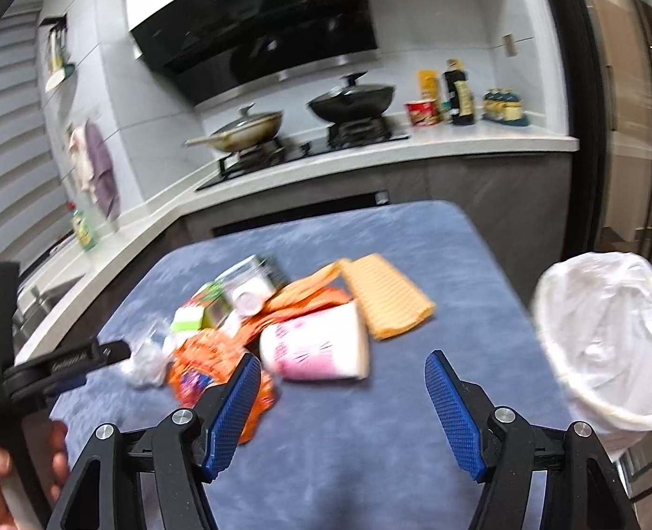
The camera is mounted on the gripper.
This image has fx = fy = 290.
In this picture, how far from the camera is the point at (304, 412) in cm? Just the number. 22.7
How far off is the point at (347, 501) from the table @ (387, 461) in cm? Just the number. 4.2
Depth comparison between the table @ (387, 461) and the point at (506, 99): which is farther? point at (506, 99)
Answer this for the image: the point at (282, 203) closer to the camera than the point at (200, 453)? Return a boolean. False
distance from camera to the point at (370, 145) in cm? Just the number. 81.0
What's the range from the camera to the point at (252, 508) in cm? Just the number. 15.6
